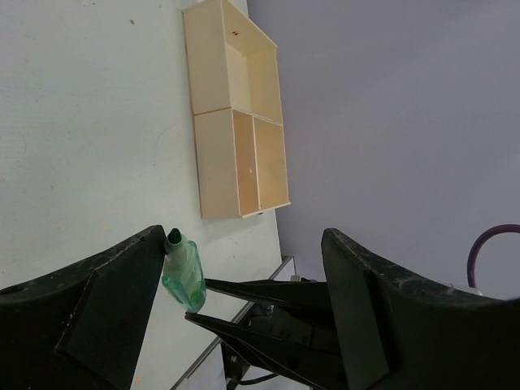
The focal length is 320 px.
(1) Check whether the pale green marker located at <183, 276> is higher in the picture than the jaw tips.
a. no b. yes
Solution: a.
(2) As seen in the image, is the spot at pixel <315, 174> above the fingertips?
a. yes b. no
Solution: a.
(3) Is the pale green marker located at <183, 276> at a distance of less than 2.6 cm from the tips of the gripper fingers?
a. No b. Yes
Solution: a.
